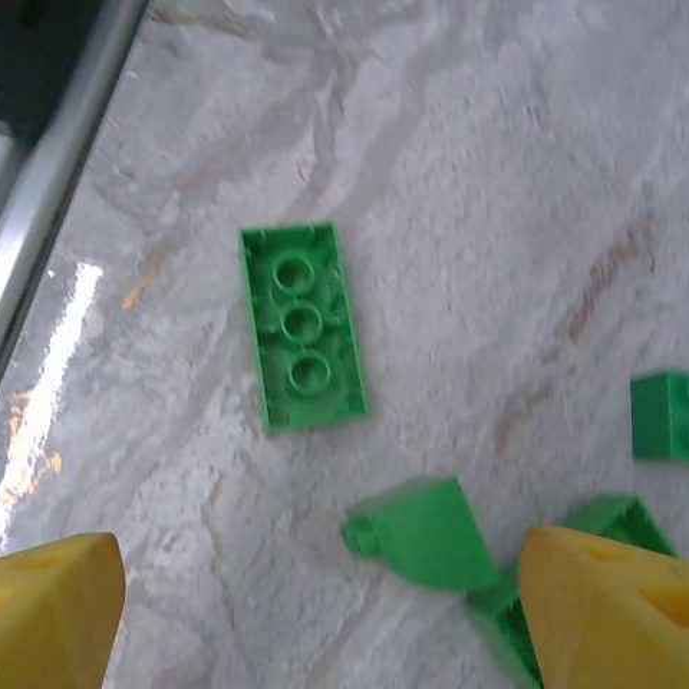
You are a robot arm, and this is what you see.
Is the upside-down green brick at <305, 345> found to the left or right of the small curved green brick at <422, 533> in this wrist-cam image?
left

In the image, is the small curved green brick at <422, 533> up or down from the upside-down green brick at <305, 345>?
down

